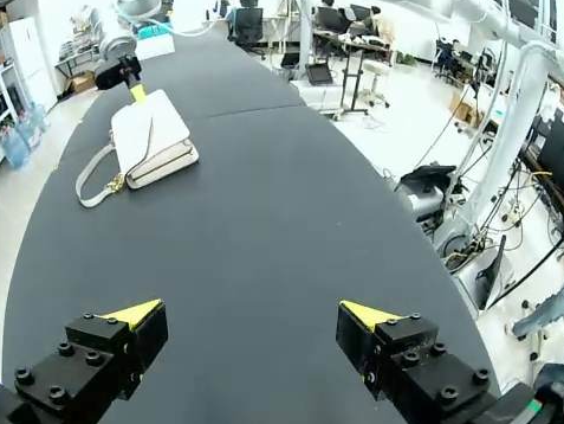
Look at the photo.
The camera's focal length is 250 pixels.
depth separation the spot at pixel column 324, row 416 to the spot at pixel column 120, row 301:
6.0 cm
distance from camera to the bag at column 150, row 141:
37.6 cm
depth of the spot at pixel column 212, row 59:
98.8 cm
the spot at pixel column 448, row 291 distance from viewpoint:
29.3 cm
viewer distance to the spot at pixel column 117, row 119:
41.1 cm
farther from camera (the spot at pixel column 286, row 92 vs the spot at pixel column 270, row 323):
the spot at pixel column 286, row 92
